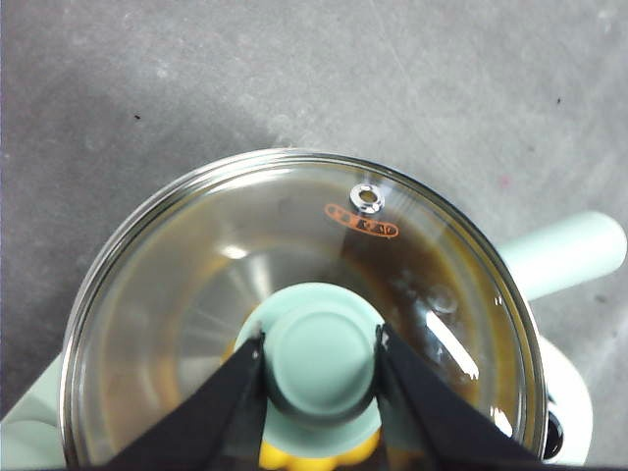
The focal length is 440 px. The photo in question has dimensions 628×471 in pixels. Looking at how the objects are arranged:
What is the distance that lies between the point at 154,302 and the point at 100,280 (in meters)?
0.02

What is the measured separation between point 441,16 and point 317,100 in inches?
5.12

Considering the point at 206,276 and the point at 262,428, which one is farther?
the point at 206,276

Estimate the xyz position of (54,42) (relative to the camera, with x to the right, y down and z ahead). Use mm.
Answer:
(-189, -137, 317)

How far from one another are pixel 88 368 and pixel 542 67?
1.256 ft

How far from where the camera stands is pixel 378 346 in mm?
110

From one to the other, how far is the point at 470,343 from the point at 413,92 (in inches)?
9.40

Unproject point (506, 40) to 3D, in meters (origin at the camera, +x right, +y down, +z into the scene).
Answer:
(0.152, -0.160, 0.367)

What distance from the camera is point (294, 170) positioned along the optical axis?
0.539 feet

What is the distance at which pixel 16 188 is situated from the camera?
292 millimetres

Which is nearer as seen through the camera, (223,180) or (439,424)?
(439,424)

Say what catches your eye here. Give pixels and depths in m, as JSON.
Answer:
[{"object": "pumpkin", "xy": [280, 456], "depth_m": 0.121}]

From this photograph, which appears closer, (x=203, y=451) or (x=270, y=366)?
(x=203, y=451)

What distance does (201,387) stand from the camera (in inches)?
3.55

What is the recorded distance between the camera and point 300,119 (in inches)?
12.93

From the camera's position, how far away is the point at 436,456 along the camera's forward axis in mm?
73

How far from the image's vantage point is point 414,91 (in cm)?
34.5

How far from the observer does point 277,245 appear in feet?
0.54
